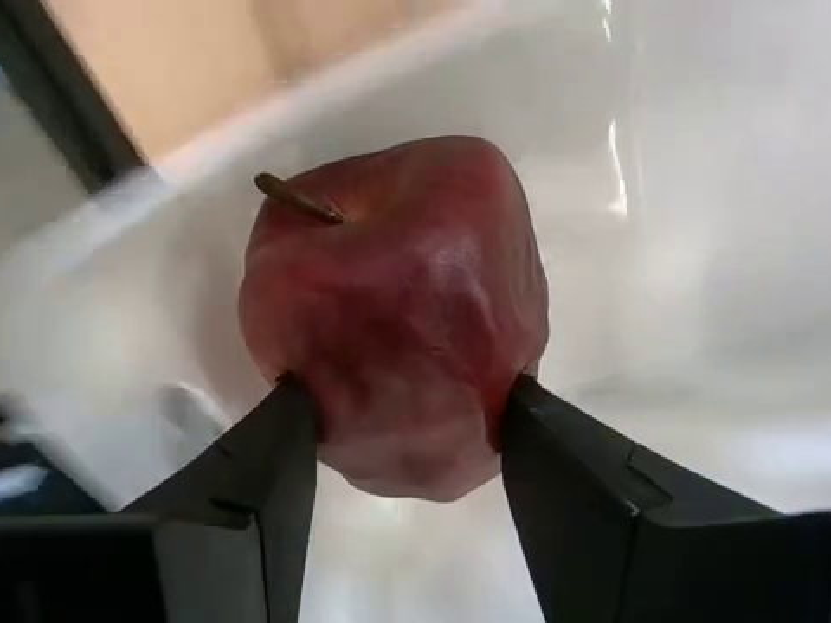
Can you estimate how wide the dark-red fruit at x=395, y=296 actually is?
58 millimeters

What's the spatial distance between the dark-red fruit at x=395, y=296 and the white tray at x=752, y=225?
120 millimeters

